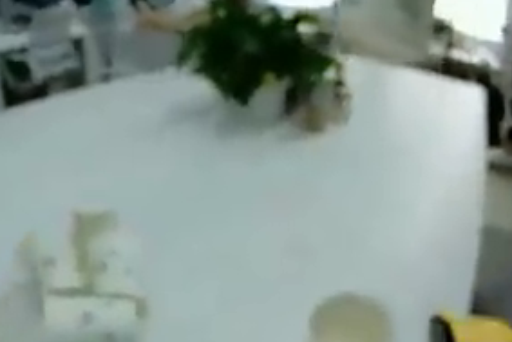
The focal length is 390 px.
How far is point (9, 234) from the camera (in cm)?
50.8
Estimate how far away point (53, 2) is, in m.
4.818
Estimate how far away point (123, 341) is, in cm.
31.7
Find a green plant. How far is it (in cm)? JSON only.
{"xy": [243, 47], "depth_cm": 80.2}
